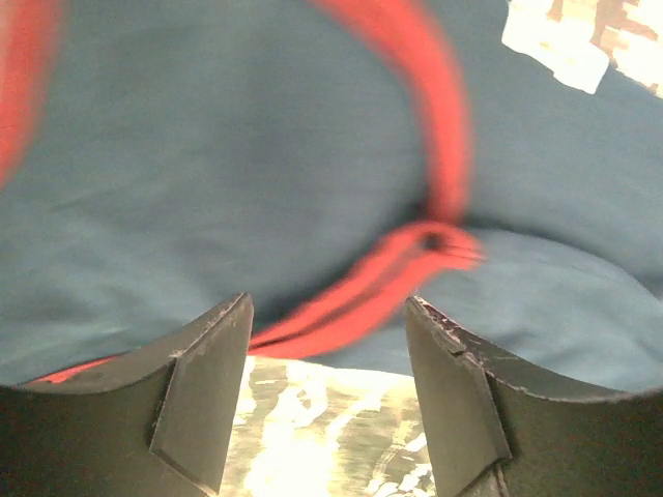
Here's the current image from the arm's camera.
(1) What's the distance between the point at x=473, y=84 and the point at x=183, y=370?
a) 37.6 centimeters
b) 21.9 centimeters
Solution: b
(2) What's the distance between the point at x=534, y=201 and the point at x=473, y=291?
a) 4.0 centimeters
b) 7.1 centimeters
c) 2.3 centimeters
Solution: b
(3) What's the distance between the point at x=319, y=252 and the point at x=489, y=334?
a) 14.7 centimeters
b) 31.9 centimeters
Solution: a
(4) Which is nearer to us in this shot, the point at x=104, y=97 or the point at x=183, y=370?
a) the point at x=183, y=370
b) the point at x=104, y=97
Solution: a
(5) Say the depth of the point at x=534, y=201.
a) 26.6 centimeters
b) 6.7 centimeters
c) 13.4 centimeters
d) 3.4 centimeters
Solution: a
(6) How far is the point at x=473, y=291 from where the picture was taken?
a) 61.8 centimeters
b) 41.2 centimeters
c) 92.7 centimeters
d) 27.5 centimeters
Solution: d
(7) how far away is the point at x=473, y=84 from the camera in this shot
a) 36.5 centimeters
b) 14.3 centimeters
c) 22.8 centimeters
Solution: c
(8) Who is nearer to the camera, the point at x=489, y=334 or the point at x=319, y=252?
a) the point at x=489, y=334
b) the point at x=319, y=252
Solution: b
